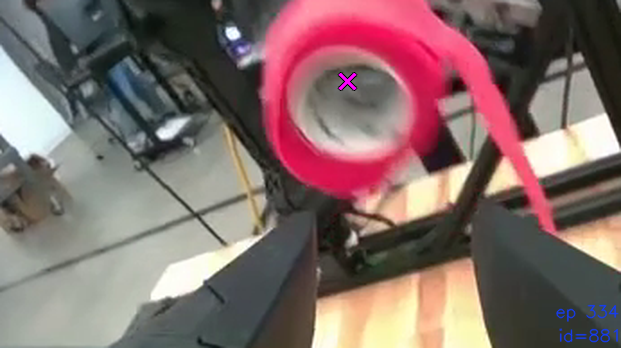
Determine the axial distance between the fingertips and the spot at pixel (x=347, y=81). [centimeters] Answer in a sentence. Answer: To be level with the spot at pixel (x=347, y=81), the gripper must still advance 4.4 centimetres.
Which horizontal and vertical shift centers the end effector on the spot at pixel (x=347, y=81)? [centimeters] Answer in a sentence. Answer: To aim the arm at the spot at pixel (x=347, y=81), jog it 0.9 centimetres to the left and 2.0 centimetres up.
